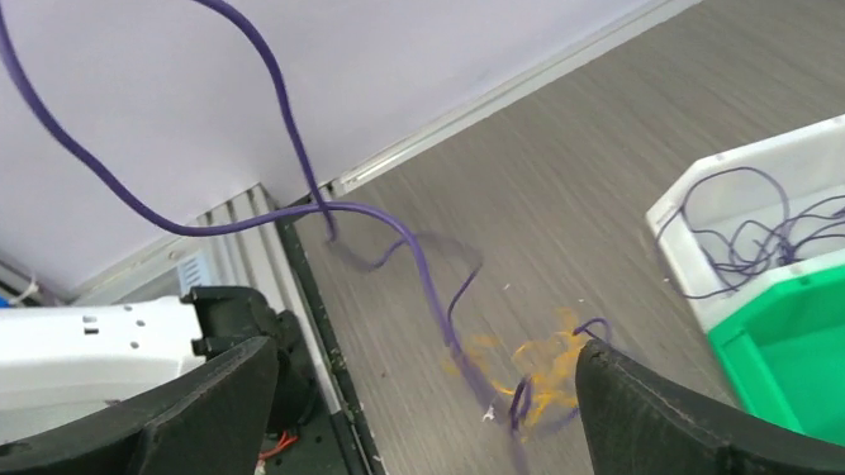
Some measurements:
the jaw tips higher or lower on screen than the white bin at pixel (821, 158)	Lower.
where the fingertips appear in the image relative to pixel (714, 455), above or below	Above.
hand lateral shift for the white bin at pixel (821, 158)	31cm right.
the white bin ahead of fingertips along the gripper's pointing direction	27cm.
